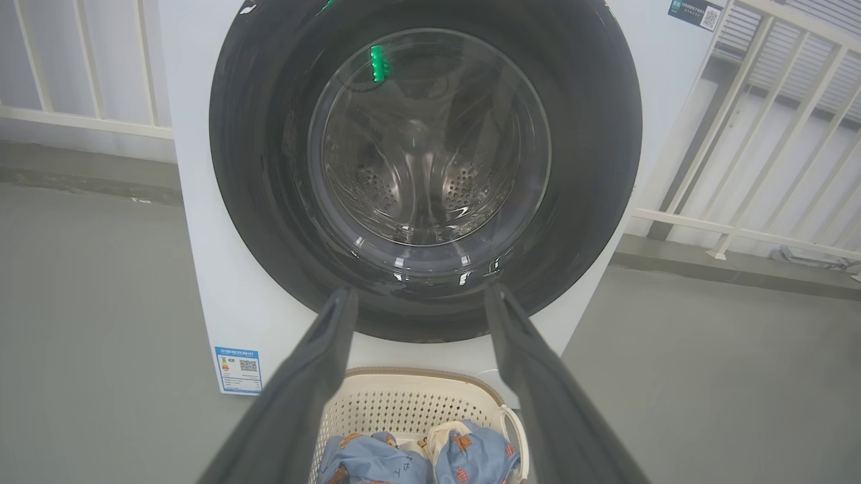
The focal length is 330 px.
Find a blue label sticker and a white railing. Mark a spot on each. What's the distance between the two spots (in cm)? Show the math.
Blue label sticker: at (237, 360), depth ≈ 54.4 cm
White railing: at (664, 217), depth ≈ 153.0 cm
Offset across the image ≈ 146.1 cm
Depth offset = 153.0 - 54.4 = 98.6 cm
Distance = sqrt(offset across the image^2 + depth offset^2) = sqrt(146.1^2 + 98.6^2) = 176.3 cm
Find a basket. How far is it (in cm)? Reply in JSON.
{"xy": [399, 400], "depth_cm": 57.1}
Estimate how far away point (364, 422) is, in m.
0.573
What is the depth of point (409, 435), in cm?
58.8
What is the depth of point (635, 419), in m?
0.726
